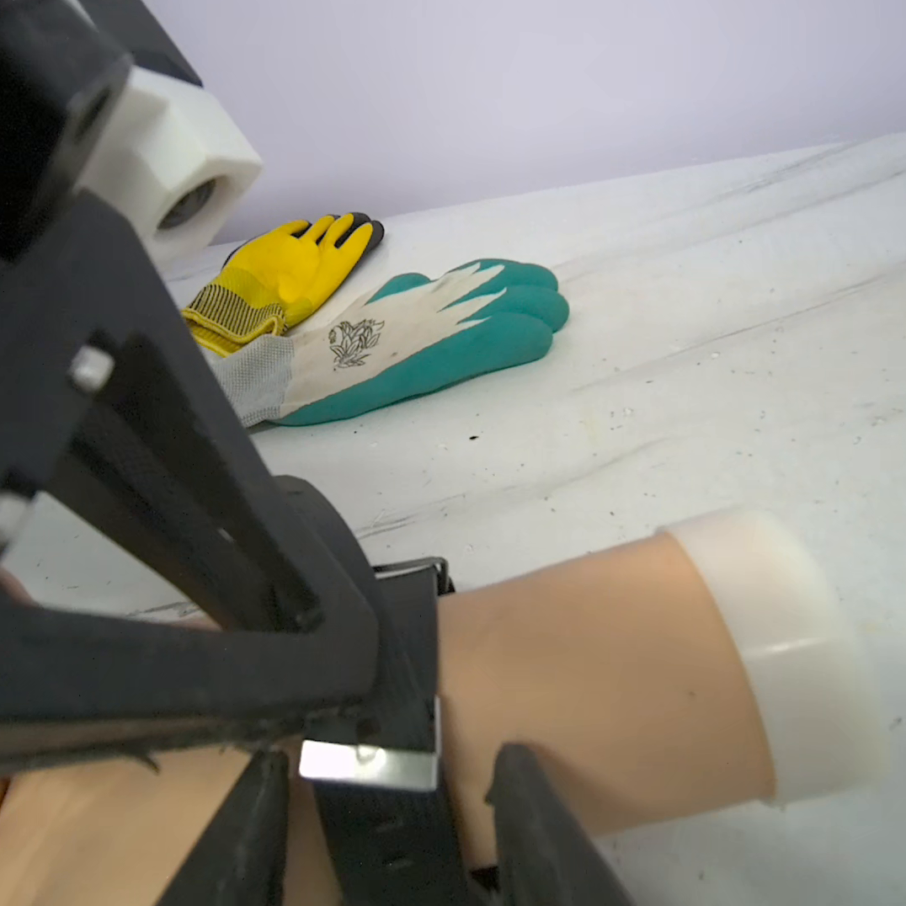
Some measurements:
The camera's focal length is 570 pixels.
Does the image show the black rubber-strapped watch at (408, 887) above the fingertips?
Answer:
No.
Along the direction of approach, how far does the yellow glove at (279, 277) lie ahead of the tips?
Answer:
389 mm.
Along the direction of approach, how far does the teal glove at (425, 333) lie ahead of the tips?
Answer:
231 mm.
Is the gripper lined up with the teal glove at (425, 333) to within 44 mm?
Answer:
Yes.
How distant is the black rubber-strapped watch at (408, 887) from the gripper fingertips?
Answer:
16 mm.
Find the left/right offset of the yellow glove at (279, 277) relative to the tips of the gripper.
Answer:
85 mm to the left.
